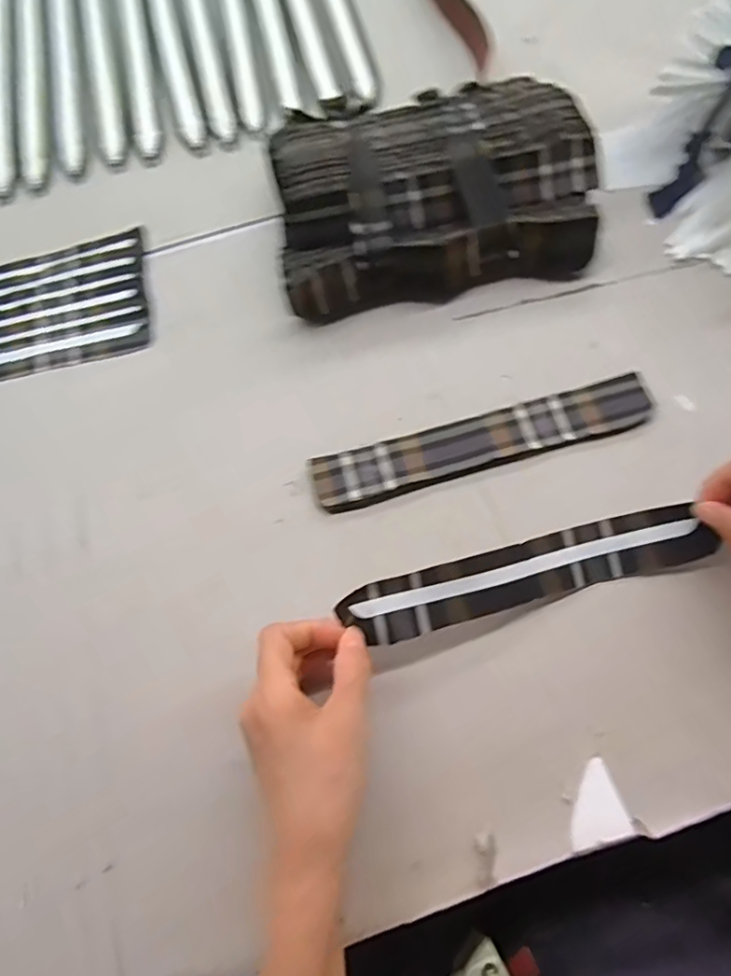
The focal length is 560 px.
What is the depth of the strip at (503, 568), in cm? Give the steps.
Edges: (340, 623), (706, 527)
Physical size ≈ 24.4 cm
Size in the image = √((706 − 340)² + (623 − 527)²) = 378 px
Depth = focal length × physical size ÷ size in the image = 560 × 24.4 ÷ 378 = 36.1 cm
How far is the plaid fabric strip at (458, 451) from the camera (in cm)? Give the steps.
Edges: (313, 490), (651, 399)
Physical size ≈ 26.3 cm
Size in the image = √((651 − 313)² + (490 − 399)²) = 350 px
Depth = focal length × physical size ÷ size in the image = 560 × 26.3 ÷ 350 = 42.1 cm
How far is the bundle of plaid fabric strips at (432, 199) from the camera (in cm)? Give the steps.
Edges: (283, 224), (597, 169)
Physical size ≈ 27.4 cm
Size in the image = √((597 − 283)² + (224 − 169)²) = 319 px
Depth = focal length × physical size ÷ size in the image = 560 × 27.4 ÷ 319 = 48.1 cm
